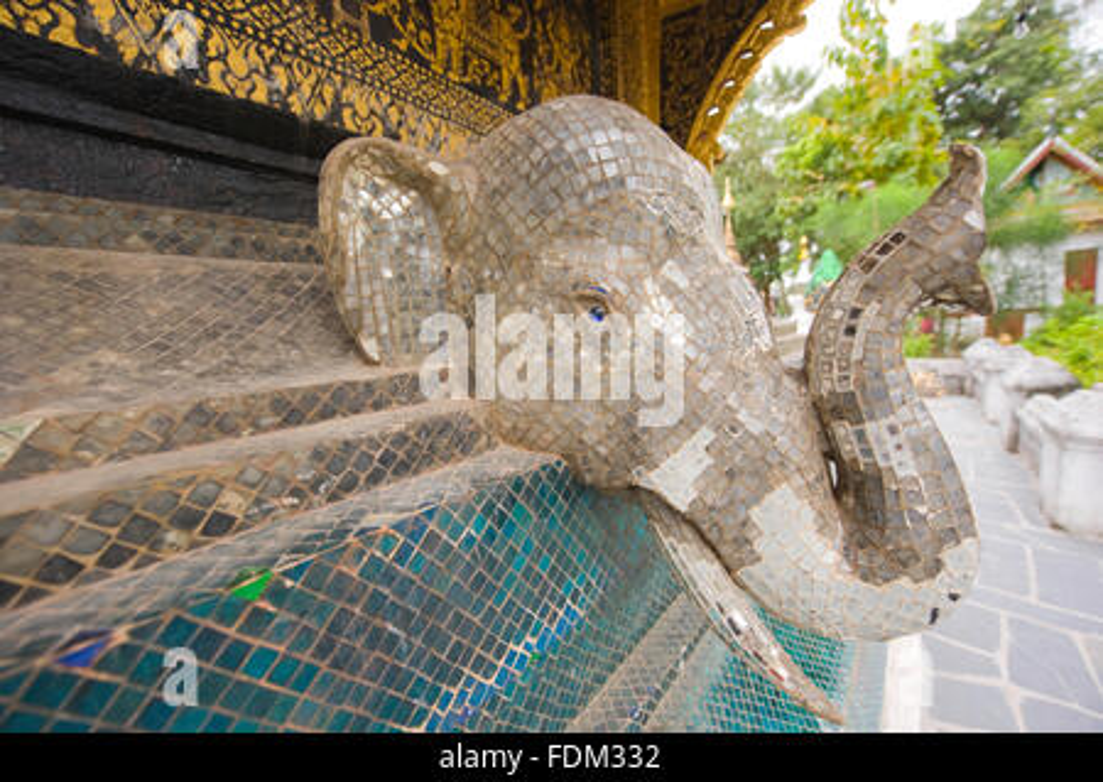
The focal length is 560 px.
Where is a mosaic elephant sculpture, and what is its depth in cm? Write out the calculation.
Position in the image: (748, 420)
Endpoints: (351, 140), (974, 557)
Apparent size = sqrt((974 - 351)**2 + (557 - 140)**2) = 750 px
Physical size ~ 65.0 cm
Distance from the camera = focal length * physical size / apparent size = 560 * 65.0 / 750 = 48.5 cm
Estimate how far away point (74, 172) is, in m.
0.573
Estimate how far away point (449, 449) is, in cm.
50.1
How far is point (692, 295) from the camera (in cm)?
48.0
